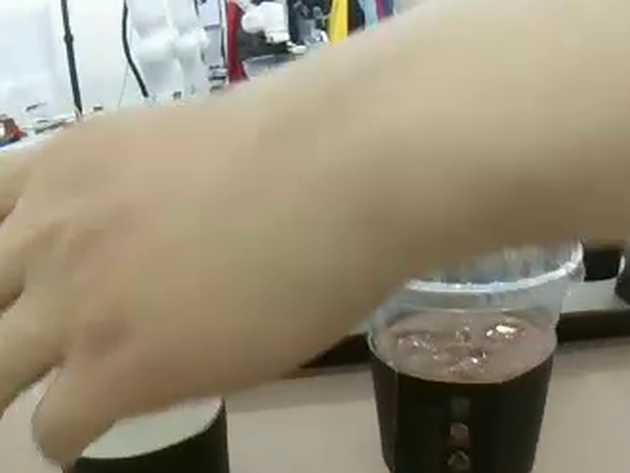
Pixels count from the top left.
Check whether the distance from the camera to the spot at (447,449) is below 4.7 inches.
no

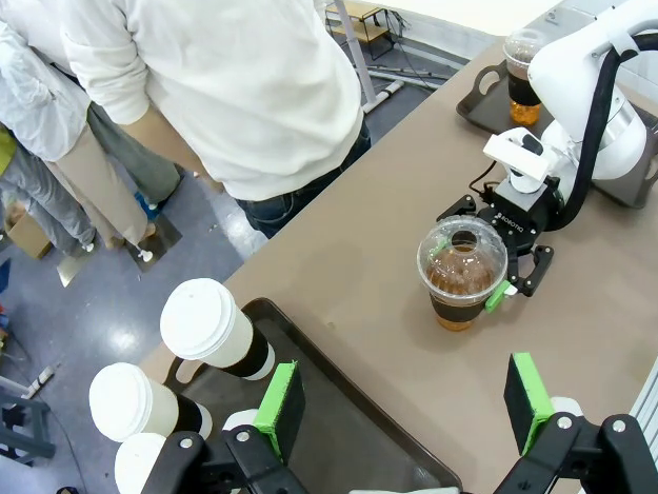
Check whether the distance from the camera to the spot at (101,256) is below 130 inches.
yes

